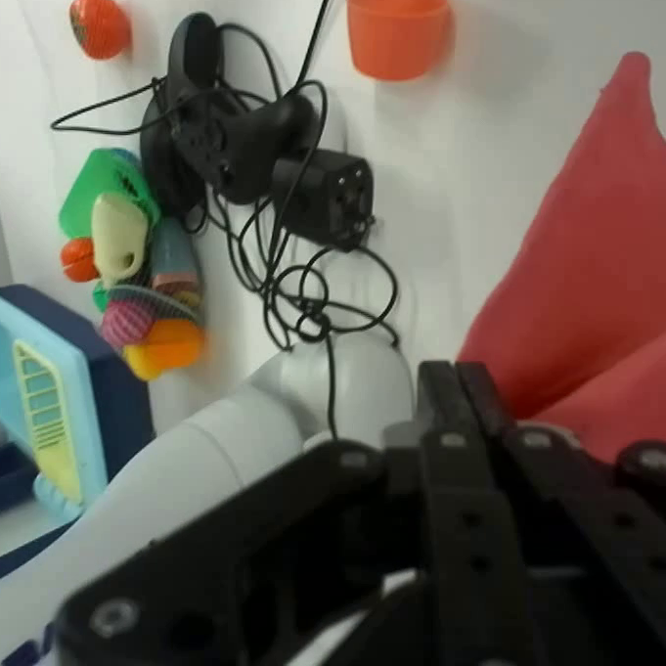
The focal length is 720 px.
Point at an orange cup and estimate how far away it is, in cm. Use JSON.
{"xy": [397, 35], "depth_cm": 40.0}
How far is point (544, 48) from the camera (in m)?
0.380
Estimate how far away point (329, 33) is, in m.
0.495
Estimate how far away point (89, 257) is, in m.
0.713
